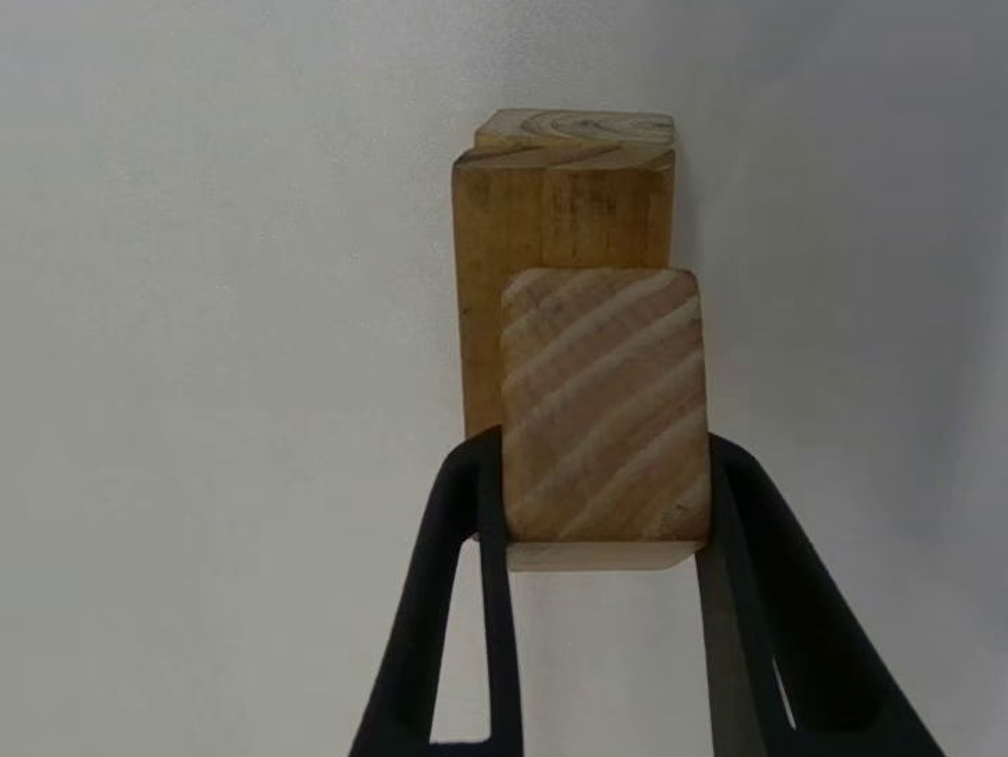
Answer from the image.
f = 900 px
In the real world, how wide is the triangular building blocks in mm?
22 millimetres

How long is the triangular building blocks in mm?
32 millimetres

